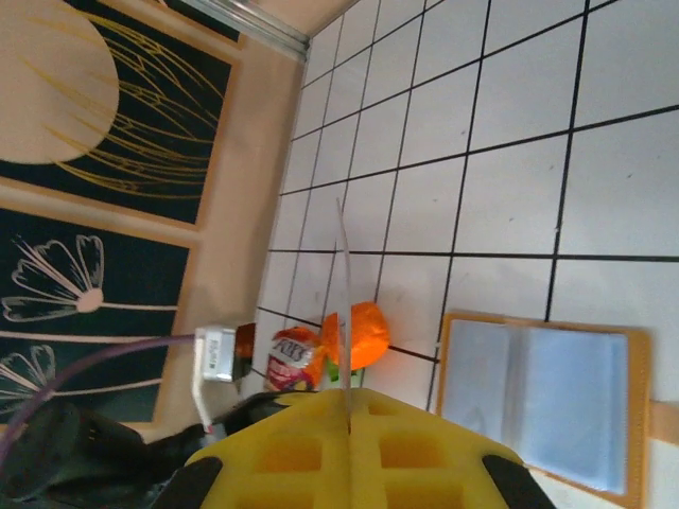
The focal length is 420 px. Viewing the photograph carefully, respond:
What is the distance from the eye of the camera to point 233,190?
2.552 ft

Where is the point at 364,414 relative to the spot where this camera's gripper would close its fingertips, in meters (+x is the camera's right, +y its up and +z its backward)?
(0.003, 0.005, 0.015)

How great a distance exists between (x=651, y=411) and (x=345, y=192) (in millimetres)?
410

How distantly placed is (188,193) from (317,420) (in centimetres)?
72.3

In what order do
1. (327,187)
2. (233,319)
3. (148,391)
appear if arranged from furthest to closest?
(233,319)
(148,391)
(327,187)

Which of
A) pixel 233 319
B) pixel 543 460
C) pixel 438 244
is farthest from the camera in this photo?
pixel 233 319

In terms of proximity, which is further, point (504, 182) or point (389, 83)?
point (389, 83)

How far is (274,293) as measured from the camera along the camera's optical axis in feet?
2.228

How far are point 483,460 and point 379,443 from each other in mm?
17

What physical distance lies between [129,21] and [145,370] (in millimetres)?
576

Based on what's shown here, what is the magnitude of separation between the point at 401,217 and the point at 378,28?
30.1cm

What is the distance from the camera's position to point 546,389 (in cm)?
29.0

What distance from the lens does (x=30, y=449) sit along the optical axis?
0.257 meters

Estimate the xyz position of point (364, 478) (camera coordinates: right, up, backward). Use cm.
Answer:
(0.4, -3.1, -5.9)

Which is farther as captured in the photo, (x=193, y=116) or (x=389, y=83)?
(x=193, y=116)

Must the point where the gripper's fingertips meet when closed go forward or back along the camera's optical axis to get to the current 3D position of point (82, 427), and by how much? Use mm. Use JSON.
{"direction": "forward", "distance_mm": 162}

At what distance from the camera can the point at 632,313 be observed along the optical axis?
0.865 feet

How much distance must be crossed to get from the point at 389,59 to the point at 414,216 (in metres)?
0.235

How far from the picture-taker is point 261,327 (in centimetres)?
69.5

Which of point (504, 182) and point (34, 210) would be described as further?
point (34, 210)

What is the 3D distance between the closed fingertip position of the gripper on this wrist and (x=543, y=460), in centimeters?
25.4

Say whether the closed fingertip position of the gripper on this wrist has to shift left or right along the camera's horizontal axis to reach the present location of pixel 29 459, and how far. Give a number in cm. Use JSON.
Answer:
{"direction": "left", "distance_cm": 19.0}

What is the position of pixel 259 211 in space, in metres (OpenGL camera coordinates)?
(-0.153, 0.091, -0.802)

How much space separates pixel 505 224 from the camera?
0.353m

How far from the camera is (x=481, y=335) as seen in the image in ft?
1.129

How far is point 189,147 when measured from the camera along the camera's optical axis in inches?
28.92

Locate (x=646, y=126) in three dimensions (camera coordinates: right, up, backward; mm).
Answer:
(207, 89, -279)
